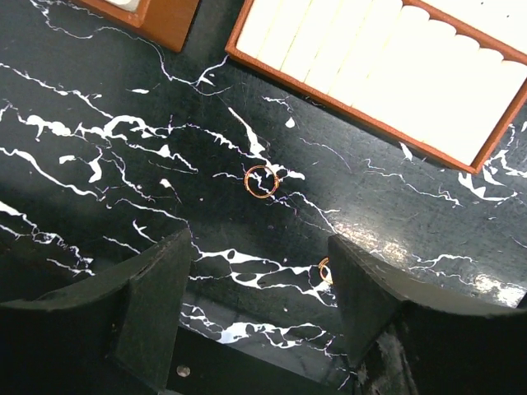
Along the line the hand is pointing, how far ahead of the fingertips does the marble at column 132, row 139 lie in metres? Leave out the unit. 0.08
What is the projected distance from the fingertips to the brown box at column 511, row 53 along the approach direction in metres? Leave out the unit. 0.08
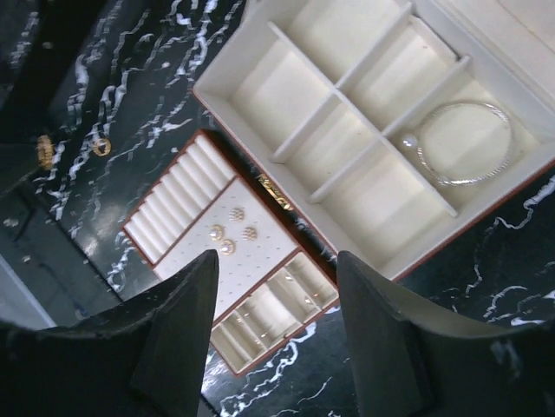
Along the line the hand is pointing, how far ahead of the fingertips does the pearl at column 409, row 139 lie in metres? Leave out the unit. 0.14
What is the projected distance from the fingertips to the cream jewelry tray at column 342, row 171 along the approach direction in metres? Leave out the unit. 0.12
